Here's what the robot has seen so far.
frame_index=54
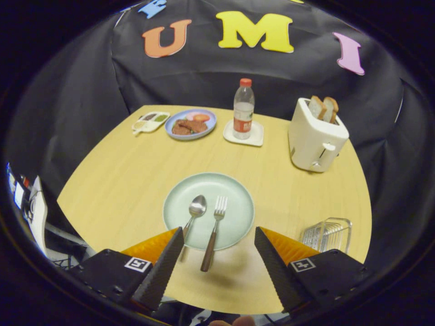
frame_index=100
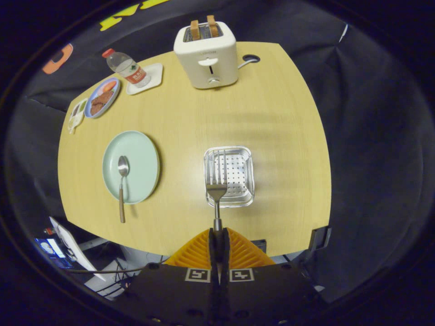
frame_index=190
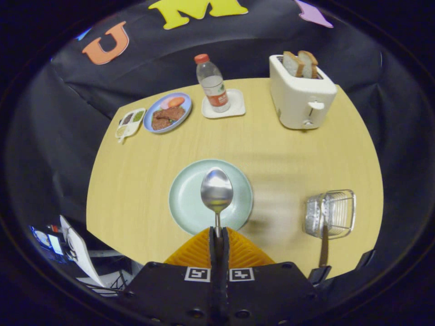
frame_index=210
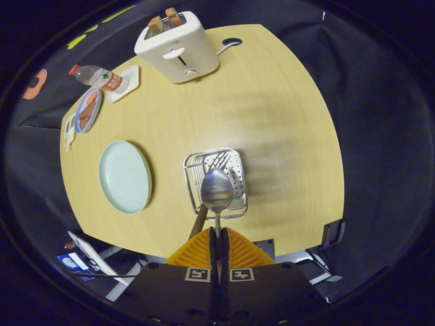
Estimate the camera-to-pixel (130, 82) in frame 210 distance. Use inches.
12.7 in
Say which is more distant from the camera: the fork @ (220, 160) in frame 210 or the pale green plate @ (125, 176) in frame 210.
the pale green plate
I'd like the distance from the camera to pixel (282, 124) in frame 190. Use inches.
15.0 in
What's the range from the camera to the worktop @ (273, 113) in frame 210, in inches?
10.3 in
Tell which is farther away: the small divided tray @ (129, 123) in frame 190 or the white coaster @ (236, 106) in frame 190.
the small divided tray
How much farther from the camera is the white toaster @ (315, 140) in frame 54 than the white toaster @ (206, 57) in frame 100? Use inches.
3.6 in
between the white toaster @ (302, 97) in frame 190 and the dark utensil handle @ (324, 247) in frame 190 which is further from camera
the white toaster
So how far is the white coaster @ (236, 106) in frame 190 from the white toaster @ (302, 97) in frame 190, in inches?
9.5 in
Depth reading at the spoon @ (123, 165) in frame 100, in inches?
13.2 in
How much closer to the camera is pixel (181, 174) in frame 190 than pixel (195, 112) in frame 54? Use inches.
9.6 in
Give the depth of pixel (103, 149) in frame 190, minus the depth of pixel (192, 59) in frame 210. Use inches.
13.4 in
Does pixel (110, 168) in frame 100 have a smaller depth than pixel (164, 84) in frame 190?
yes
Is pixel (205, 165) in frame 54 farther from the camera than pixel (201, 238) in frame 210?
yes
